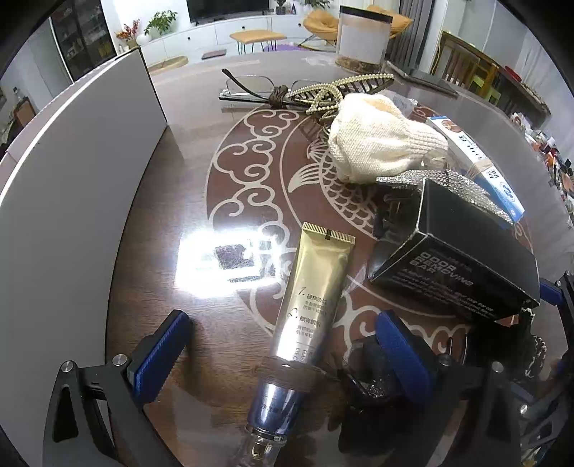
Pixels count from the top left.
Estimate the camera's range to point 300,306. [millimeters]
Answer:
102 millimeters.
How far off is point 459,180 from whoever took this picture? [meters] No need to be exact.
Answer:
0.09 meters.
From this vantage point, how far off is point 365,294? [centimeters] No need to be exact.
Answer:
12 centimeters.
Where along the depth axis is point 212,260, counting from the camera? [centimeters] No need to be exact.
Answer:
13 centimeters.
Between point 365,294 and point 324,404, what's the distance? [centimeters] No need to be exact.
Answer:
7 centimeters.
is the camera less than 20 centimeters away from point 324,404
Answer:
Yep.
